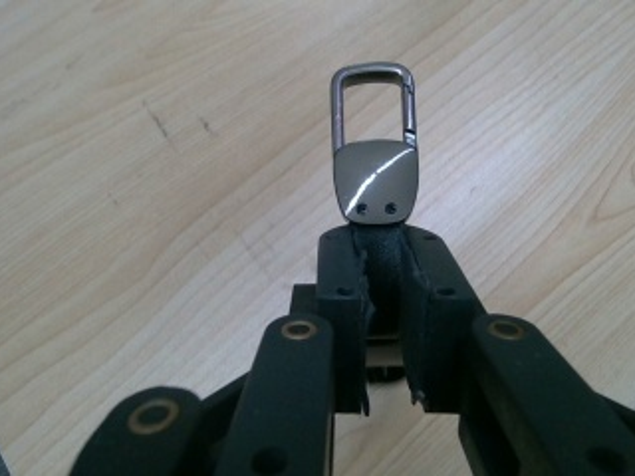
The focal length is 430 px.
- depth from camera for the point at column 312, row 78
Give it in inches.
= 9.4
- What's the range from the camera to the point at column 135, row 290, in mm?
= 215
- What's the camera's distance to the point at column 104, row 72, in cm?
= 25.7
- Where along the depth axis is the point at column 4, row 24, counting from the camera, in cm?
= 27.7
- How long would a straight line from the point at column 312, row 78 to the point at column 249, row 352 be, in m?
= 0.149
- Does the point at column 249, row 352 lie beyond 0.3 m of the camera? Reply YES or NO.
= NO
